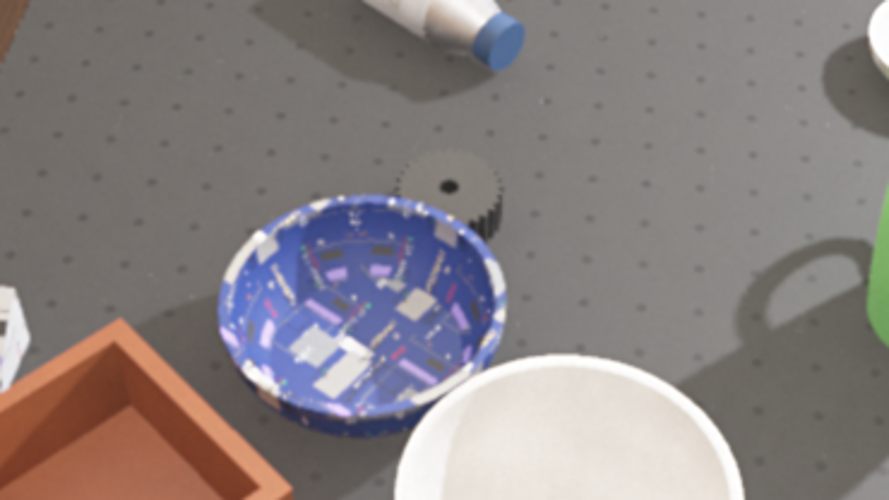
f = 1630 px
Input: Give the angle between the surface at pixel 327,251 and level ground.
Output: 63 degrees.
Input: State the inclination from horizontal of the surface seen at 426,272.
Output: 55 degrees.
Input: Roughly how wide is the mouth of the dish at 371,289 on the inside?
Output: 12 centimeters.
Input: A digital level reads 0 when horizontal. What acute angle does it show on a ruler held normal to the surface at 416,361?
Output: 90 degrees.
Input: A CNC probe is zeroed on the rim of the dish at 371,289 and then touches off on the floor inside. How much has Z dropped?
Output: 4 centimeters.
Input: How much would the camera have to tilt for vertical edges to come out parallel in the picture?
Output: 48 degrees.
